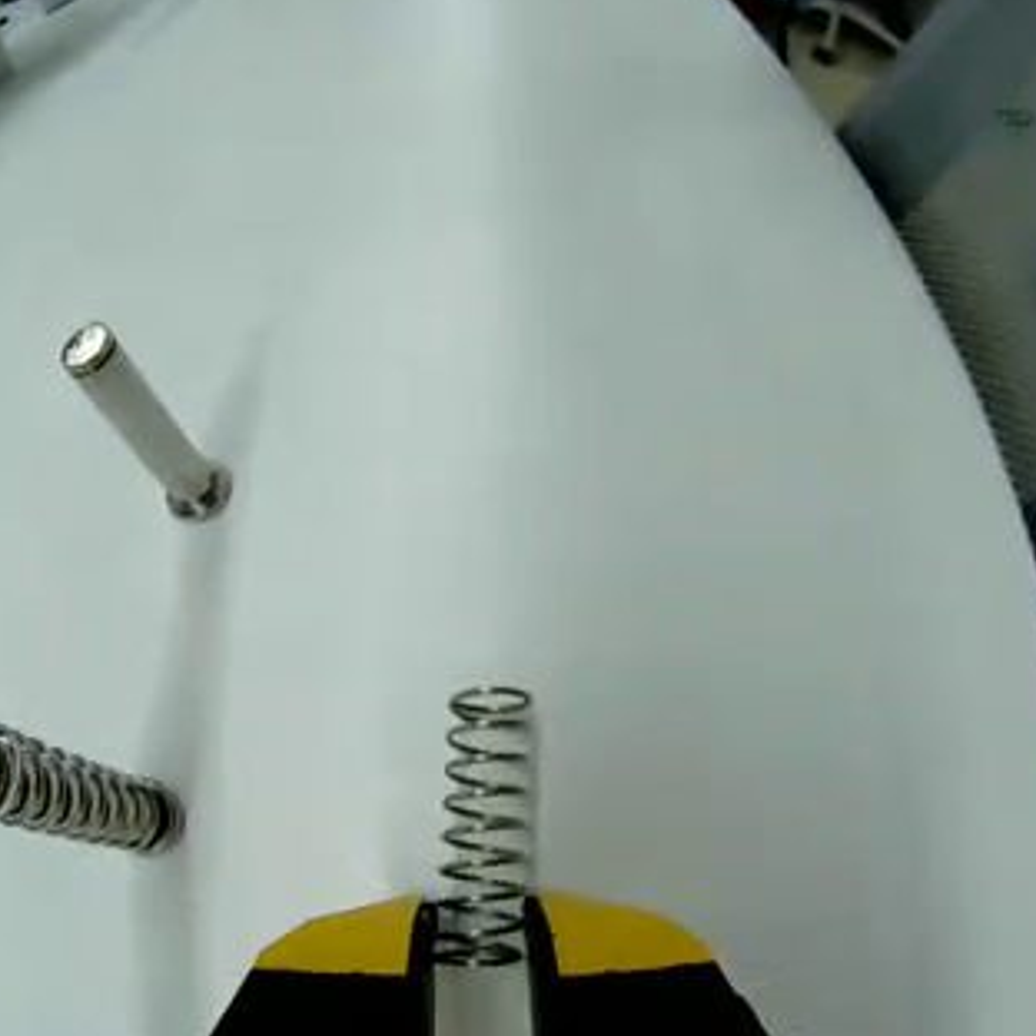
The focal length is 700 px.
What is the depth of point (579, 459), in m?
0.162
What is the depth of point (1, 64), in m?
0.368
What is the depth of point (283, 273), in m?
0.201
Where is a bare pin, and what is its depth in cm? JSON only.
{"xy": [147, 423], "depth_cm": 13.6}
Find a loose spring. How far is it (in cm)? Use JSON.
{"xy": [486, 795], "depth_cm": 13.2}
